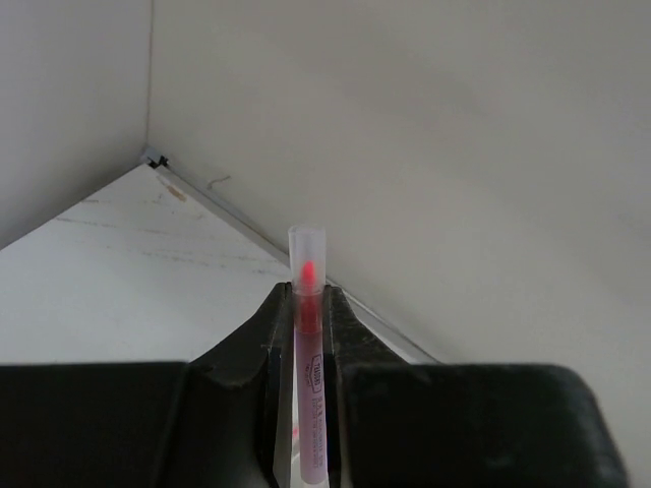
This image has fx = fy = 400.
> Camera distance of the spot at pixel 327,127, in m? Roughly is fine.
0.40 metres
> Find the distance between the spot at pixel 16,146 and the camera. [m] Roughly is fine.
0.36 metres
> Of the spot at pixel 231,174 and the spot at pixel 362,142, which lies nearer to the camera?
The spot at pixel 362,142
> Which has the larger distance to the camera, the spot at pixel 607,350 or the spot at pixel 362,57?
The spot at pixel 607,350
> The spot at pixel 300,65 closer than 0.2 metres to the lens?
No
